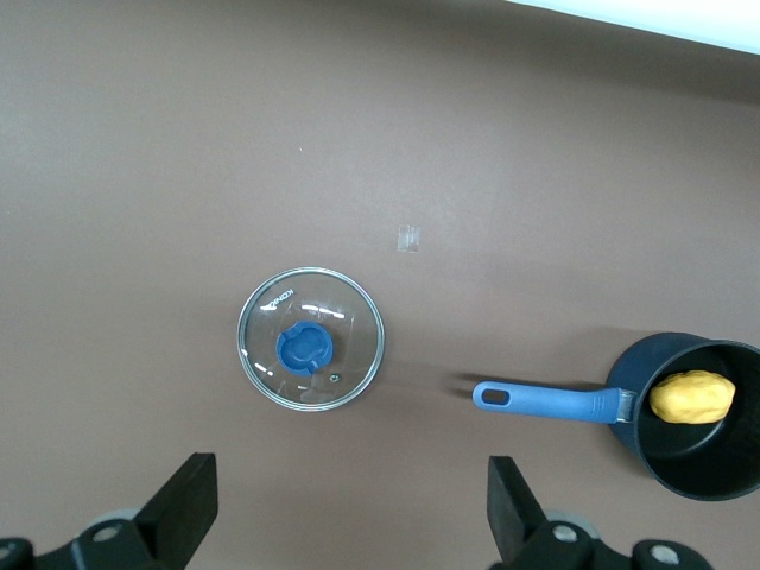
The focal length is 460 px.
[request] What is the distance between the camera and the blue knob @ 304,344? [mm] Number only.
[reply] 495
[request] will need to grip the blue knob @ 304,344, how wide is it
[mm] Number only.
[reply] 61
